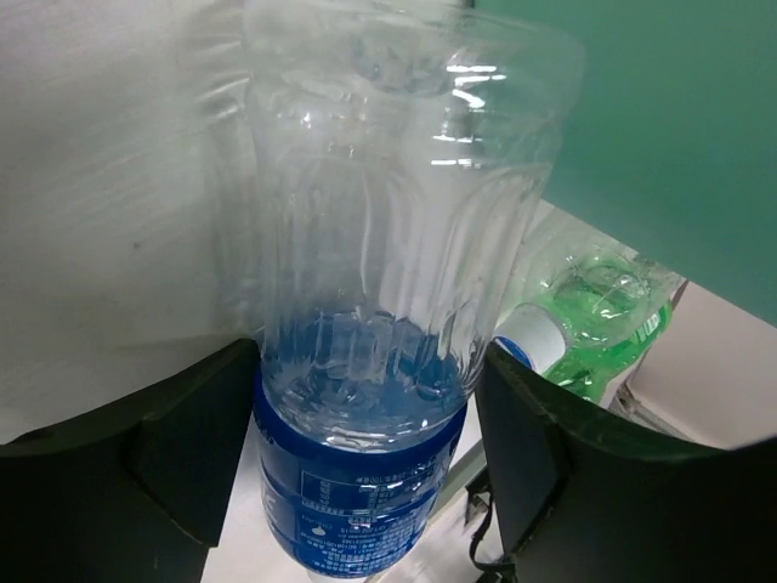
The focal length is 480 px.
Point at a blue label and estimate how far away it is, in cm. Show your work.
Position in the image: (346, 510)
Opposite edges: (263, 474), (435, 497)
Apparent size = √((435 − 263)² + (497 − 474)²) = 174 px
Real size ≈ 5.0 cm
Distance = focal length × real size ÷ apparent size = 480 × 5.0 ÷ 174 = 13.8 cm
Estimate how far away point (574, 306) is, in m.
0.249
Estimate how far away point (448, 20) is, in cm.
13.2
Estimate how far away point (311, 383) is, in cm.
12.5
